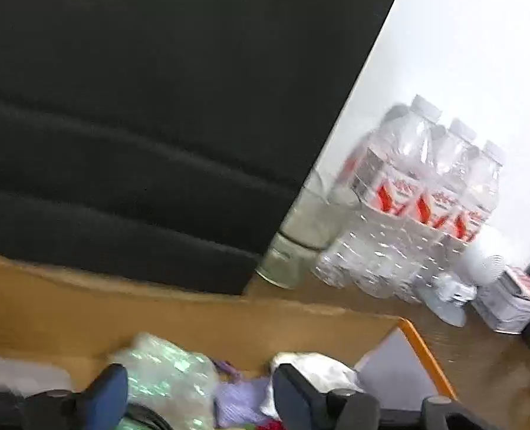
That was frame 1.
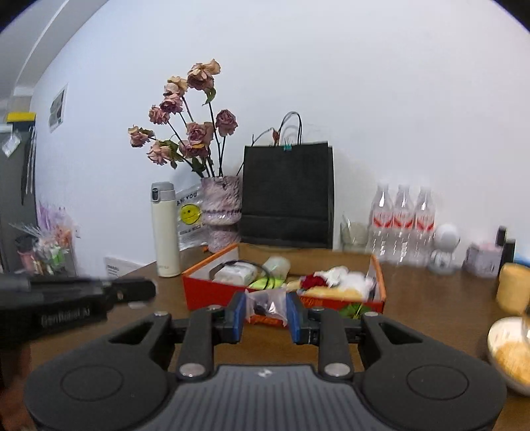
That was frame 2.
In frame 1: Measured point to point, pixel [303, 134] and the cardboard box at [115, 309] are 16.5 centimeters apart.
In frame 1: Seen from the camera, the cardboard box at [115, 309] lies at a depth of 24.1 centimeters.
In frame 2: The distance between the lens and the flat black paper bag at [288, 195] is 63.7 centimeters.
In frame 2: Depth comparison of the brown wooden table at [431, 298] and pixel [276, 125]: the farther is pixel [276, 125].
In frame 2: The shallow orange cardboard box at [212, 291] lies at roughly 38.3 centimeters from the camera.
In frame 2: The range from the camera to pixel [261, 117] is 71.1 centimeters.
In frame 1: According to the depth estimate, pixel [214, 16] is 24.8 centimeters from the camera.
